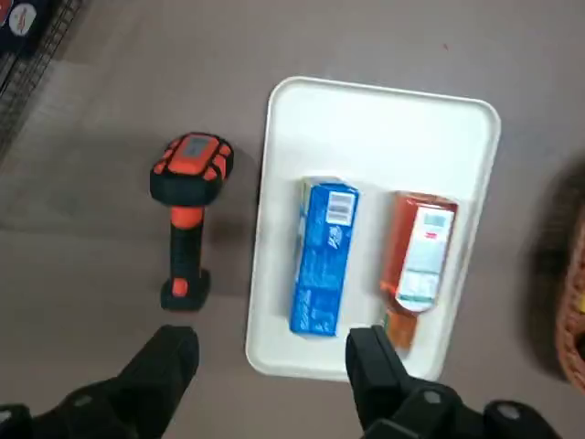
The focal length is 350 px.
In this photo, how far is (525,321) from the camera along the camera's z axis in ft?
1.550

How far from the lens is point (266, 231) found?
43.7 cm

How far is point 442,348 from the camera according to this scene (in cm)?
48.0

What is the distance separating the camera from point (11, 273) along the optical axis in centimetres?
45.2

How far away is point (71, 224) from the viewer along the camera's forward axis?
436mm

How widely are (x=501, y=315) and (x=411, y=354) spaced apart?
0.427 feet

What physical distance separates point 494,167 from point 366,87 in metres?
0.184

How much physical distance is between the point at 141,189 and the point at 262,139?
159mm

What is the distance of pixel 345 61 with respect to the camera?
0.391 metres

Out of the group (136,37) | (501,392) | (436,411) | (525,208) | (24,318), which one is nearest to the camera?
(436,411)

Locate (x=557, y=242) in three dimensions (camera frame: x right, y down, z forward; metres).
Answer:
(0.333, 0.025, 0.445)

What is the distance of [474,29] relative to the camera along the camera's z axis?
0.384m

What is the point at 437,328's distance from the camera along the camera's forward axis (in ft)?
1.548

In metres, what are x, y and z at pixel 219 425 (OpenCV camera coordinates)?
(-0.109, 0.293, 0.508)

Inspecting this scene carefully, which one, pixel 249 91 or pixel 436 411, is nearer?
pixel 436 411

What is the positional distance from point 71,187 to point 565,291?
59.1 cm

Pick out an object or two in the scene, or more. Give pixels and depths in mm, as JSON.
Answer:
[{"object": "white tray", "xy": [366, 114], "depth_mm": 405}, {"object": "Oriental Leaf bottle", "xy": [423, 251], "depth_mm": 382}, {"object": "Oreo pack", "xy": [325, 257], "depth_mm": 388}, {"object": "table", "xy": [118, 303], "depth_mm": 462}]

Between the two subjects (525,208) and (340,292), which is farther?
(525,208)
